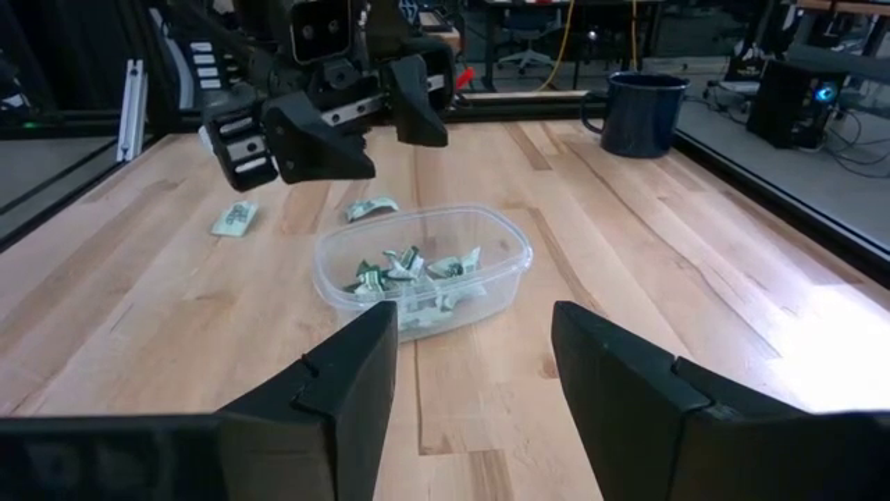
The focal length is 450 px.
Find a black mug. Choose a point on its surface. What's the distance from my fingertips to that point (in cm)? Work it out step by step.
Where the fingertips would meet: pixel (487, 325), depth ≈ 10.9 cm
Black mug: pixel (644, 99), depth ≈ 54.4 cm
Forward = object depth - fingertip depth = 54.4 - 10.9 = 43.5 cm
Right of the fingertips ≈ 23.3 cm
Down from the fingertips ≈ -19.9 cm
Distance = sqrt(forward^2 + right^2 + down^2) = sqrt(43.5^2 + 23.3^2 + (-19.9)^2) = 53.2 cm
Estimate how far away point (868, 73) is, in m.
2.446
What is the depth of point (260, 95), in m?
0.271
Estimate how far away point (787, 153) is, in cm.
261.1
